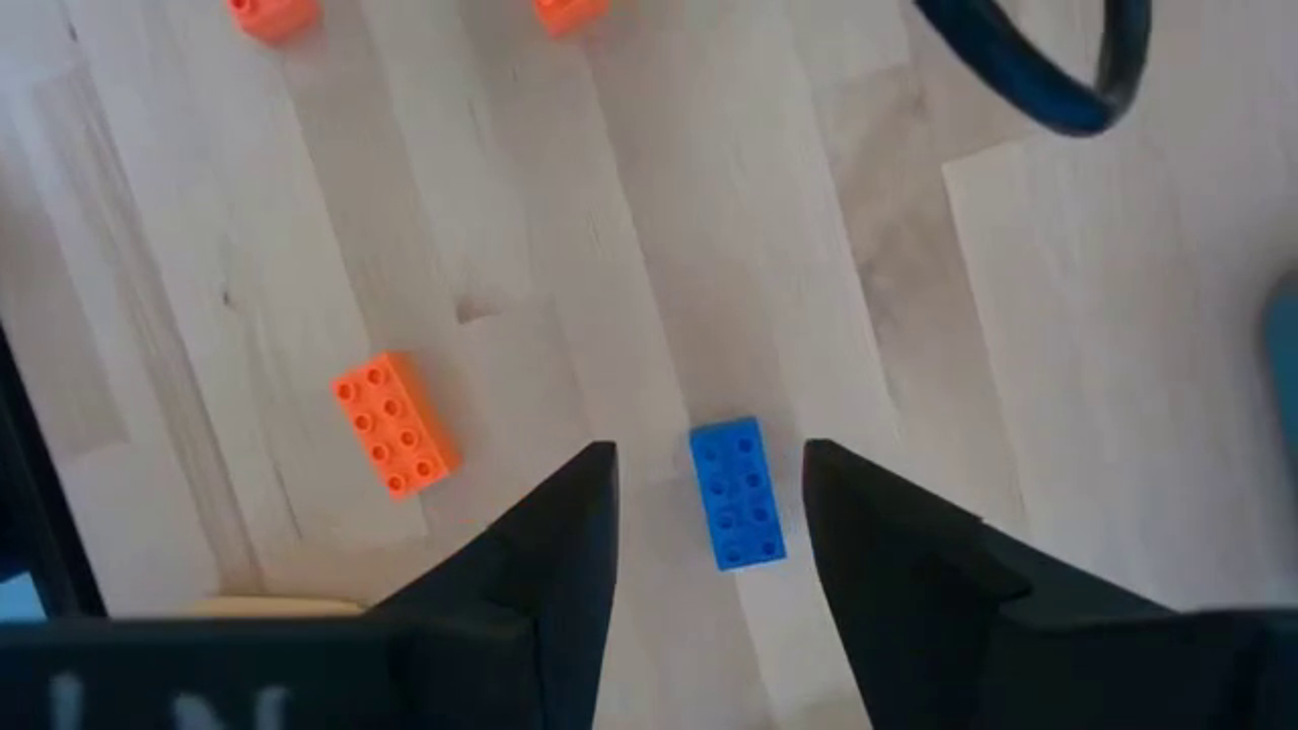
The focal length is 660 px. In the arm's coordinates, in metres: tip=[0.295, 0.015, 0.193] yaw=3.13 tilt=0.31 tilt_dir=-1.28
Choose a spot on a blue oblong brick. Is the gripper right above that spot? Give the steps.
Blue oblong brick: at (735, 493)
Going straight down, the gripper lands at: (708, 377)
Offset right in the picture: about 0.013 m
Offset up in the picture: about -0.051 m
Picture right, in the arm's axes = (cos(yaw), sin(yaw)) = (cos(3.13), sin(3.13)) = (-1.000, 0.012)
Picture up, in the arm's axes = (-sin(yaw), cos(yaw)) = (-0.012, -1.000)
Move = offset right * picture right + offset up * picture up = 0.013 * (-1.000, 0.012) + (-0.051) * (-0.012, -1.000) = (-0.012, 0.051) m
Goal = tip + move = (0.295, 0.015) + (-0.012, 0.051) = (0.283, 0.066) m
Distance to move = sqrt((-0.012)^2 + 0.051^2) = 0.052 m
Lined up (within 0.02 m)? 0.052 >= 0.02, so no
